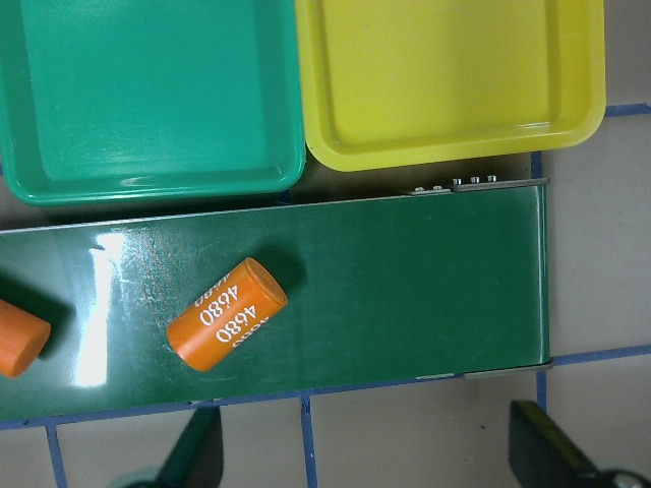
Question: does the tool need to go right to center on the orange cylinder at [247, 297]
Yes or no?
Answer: no

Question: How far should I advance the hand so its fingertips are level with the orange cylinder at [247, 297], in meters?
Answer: Approx. 0.180 meters.

